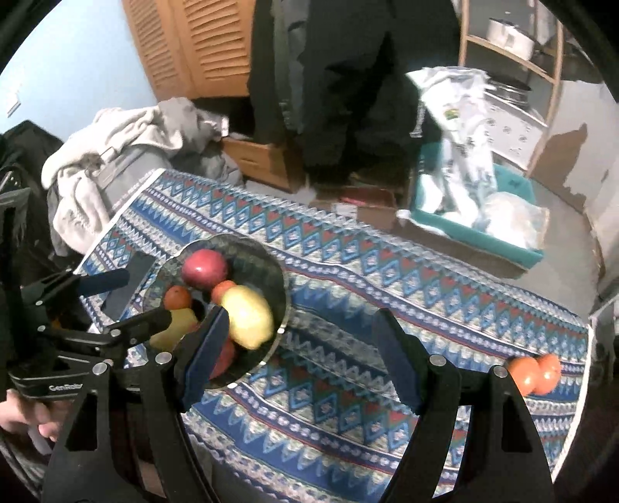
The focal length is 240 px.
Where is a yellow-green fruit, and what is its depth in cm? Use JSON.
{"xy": [248, 310], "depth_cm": 27.3}
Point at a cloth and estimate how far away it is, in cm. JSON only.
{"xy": [319, 425], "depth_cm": 23.0}
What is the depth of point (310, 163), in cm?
57.3
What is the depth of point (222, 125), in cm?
88.0
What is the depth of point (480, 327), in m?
0.270
